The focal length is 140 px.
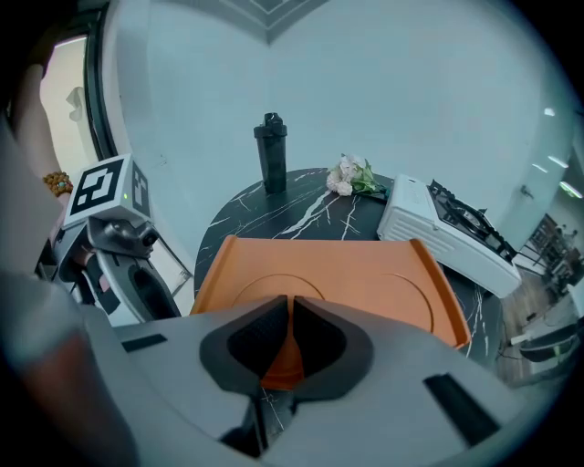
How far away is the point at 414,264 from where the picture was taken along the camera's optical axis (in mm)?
126

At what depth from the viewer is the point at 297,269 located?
0.438ft

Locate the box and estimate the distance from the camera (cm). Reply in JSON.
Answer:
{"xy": [318, 268], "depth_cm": 13.3}

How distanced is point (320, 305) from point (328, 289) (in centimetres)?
2.3

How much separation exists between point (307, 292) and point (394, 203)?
20.9 centimetres

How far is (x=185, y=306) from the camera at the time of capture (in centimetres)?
71.2

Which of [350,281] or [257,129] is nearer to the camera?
[350,281]

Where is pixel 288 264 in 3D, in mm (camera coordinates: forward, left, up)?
(139, 3, -34)

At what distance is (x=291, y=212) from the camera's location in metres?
0.33

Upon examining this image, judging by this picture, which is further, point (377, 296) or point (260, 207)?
point (260, 207)

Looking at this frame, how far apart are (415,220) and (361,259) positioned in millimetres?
141

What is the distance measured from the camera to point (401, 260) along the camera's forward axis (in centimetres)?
13.1

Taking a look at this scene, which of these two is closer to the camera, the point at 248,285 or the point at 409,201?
the point at 248,285

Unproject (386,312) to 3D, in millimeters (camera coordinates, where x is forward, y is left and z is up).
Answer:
(105, -90, -77)

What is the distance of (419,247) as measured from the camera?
13.6 centimetres

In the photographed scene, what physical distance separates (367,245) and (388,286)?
54 millimetres

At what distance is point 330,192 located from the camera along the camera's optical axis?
405mm

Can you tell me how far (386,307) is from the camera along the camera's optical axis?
98 millimetres
